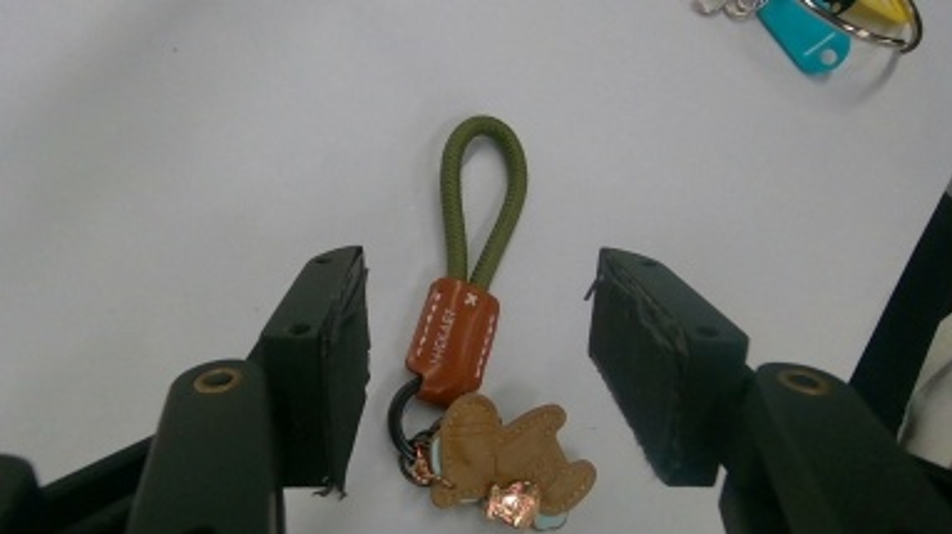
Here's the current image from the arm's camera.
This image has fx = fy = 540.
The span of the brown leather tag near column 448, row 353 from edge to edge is 0.024 meters.
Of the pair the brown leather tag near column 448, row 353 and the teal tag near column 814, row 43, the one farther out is the teal tag.
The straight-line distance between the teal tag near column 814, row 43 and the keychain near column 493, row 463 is 0.229 meters.
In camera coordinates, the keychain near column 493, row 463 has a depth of 0.165 meters.
